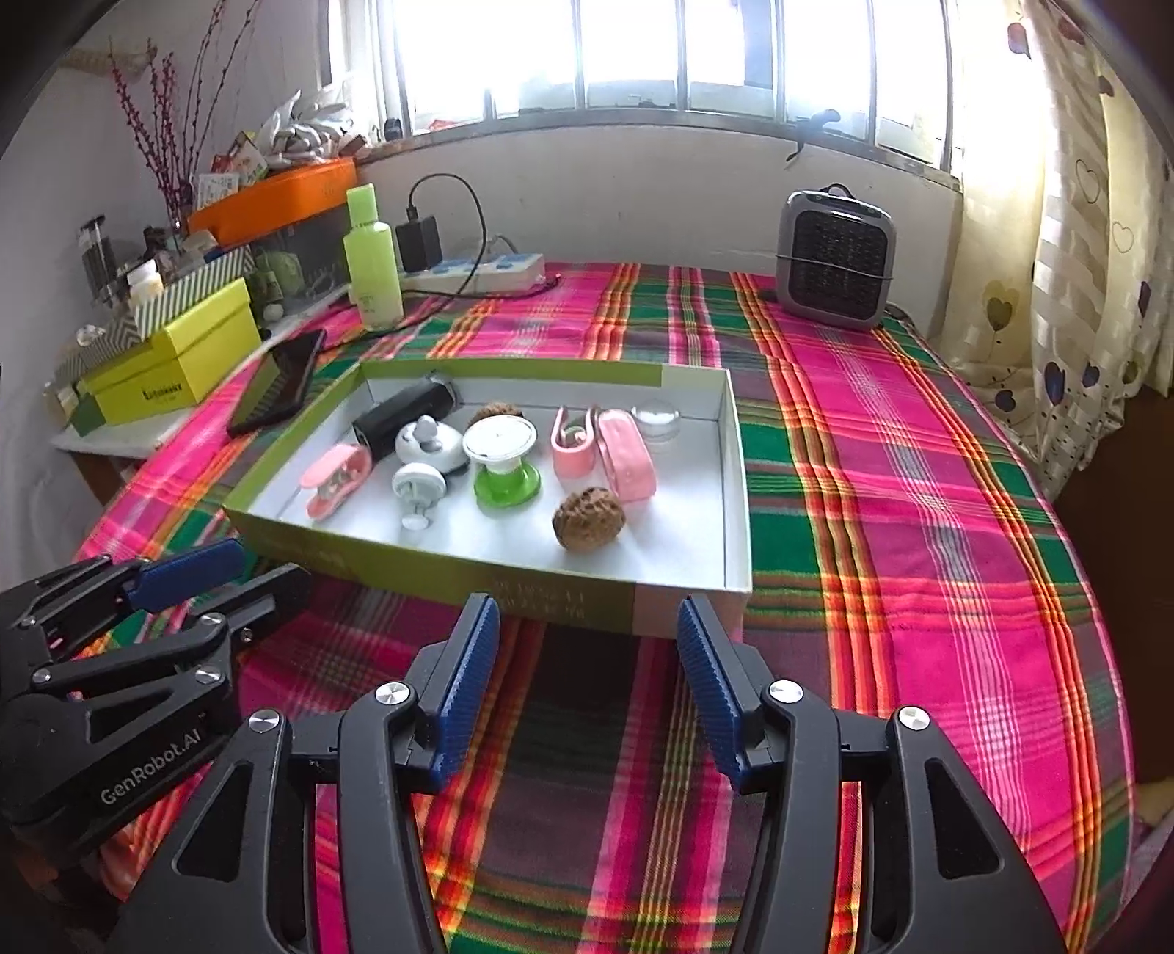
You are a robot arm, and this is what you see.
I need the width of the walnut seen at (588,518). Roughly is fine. 29 millimeters or so.
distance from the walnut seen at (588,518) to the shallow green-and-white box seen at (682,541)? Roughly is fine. 46 millimeters
